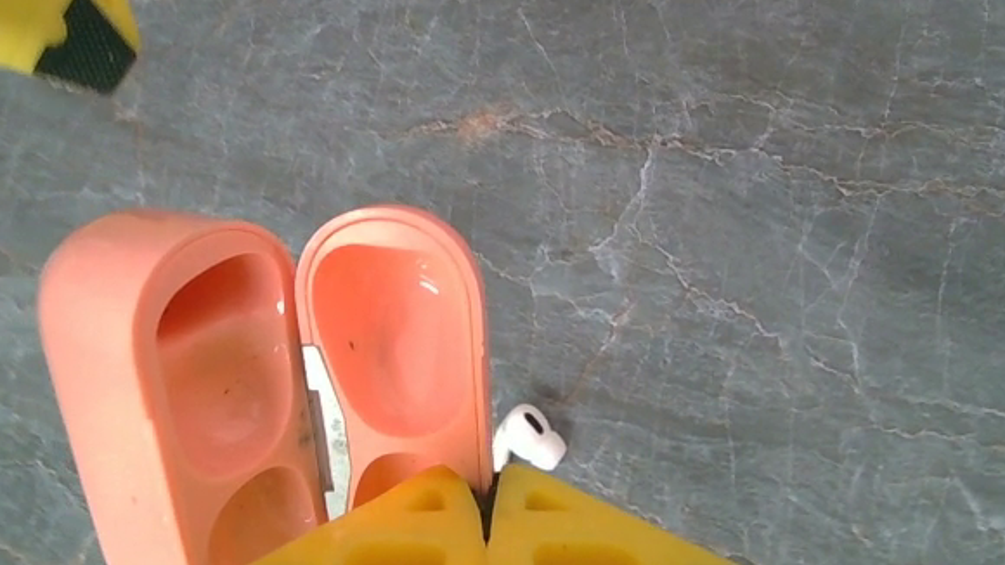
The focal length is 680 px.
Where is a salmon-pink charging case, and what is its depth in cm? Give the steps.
Pixel: (179, 318)
Edges: (73, 448), (486, 328)
Apparent size = √((486 − 73)² + (448 − 328)²) = 430 px
Real size ≈ 4.9 cm
Depth = focal length × real size / apparent size = 680 × 4.9 / 430 = 7.7 cm
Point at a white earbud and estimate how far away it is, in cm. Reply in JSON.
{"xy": [525, 435], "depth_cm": 21.1}
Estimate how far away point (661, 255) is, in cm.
22.2
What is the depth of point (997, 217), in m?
0.198
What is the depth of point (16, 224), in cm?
29.6
